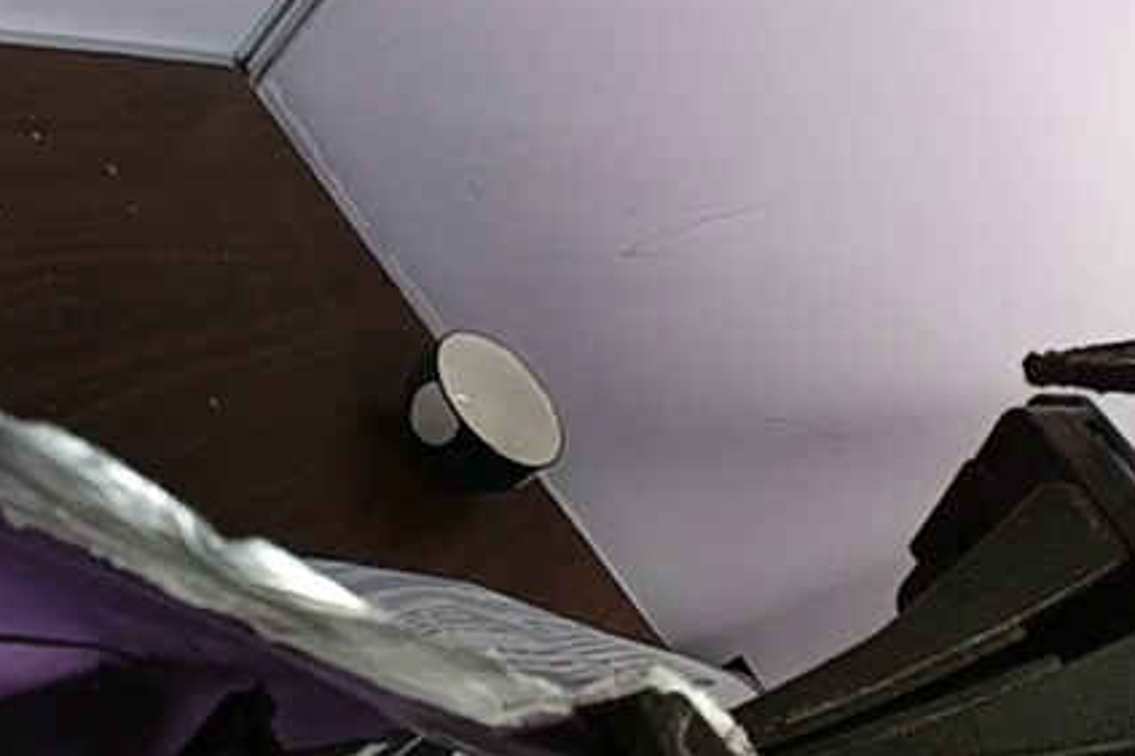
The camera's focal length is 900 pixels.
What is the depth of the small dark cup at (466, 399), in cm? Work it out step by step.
Real span ~ 10.5 cm
Edges: (433, 349), (522, 483)
Apparent span = sqrt((522 - 433)**2 + (483 - 349)**2) = 161 px
Depth = focal length * real span / apparent span = 900 * 10.5 / 161 = 58.7 cm
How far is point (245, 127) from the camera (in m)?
0.742
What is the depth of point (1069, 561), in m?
0.108
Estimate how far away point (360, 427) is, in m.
0.584
